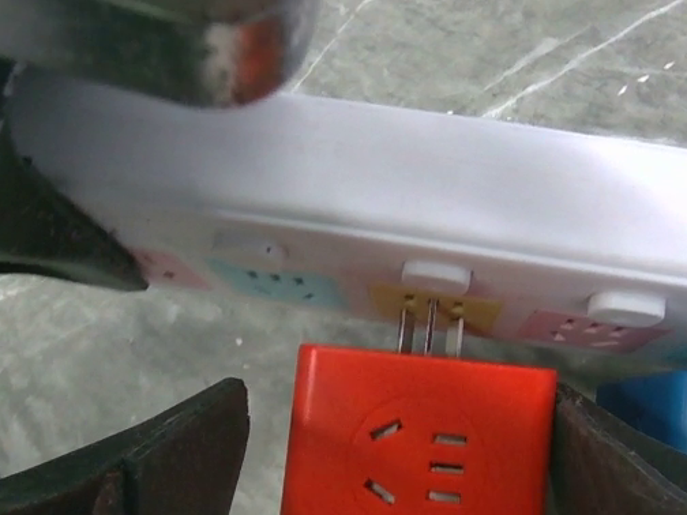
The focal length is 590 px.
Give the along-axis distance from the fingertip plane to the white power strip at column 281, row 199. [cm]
0.9 cm
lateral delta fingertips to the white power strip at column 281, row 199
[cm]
left by 2.0 cm
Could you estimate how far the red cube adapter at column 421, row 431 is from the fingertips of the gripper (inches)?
0.9 in
